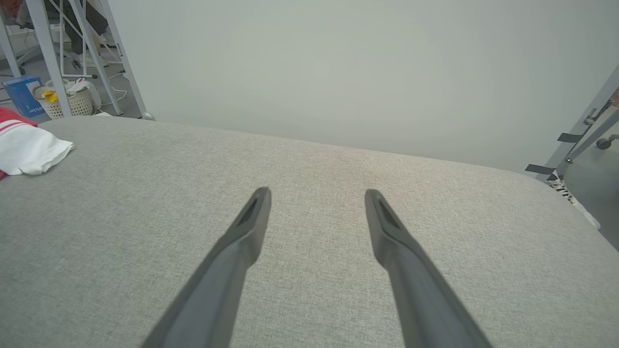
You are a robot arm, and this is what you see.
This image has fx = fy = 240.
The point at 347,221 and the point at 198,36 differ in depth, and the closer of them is the point at 347,221.
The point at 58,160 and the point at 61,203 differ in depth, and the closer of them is the point at 61,203.
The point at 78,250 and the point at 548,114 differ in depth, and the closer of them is the point at 78,250.
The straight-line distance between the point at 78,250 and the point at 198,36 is 52.5 centimetres.
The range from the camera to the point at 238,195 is 29.6 centimetres.
